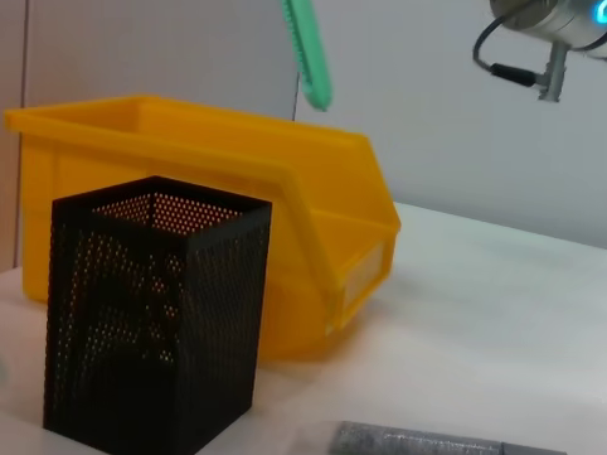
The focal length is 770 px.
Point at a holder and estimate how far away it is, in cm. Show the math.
Pixel: (150, 316)
Edges: (47, 311), (259, 321)
Size in pixels = √((259 − 47)² + (321 − 311)²) = 212 px
Physical size ≈ 9.7 cm
Depth = focal length × physical size ÷ size in pixels = 770 × 9.7 ÷ 212 = 35.2 cm
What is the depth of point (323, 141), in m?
0.544
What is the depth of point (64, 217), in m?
0.334
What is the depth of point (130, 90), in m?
0.619
